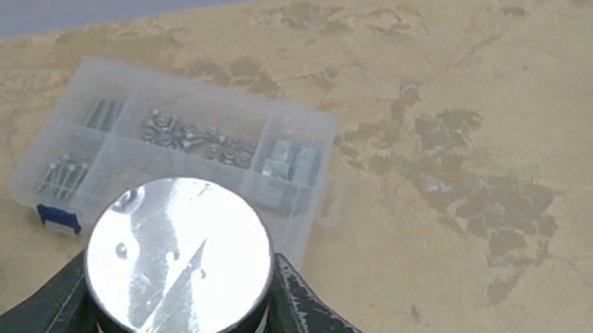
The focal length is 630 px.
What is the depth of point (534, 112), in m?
0.52
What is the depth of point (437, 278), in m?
0.43
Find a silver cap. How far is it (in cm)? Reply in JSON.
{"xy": [180, 249], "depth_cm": 10.9}
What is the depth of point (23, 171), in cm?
42.1
